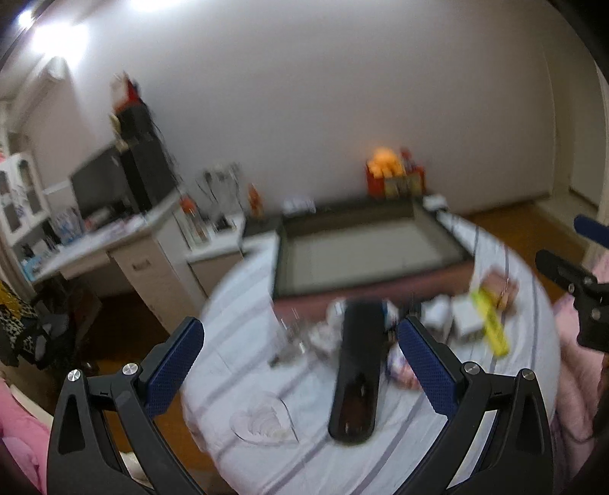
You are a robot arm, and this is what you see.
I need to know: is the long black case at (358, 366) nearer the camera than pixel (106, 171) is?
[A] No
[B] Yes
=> B
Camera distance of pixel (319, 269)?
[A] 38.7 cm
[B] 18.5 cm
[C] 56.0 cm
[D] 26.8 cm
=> A
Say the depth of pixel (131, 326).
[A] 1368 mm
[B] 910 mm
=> A
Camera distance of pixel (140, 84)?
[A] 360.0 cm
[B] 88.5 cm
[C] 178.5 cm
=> B
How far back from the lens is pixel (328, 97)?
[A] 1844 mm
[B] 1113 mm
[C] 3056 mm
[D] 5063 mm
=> B
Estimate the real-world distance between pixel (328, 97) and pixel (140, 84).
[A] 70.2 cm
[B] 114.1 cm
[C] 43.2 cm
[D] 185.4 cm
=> B
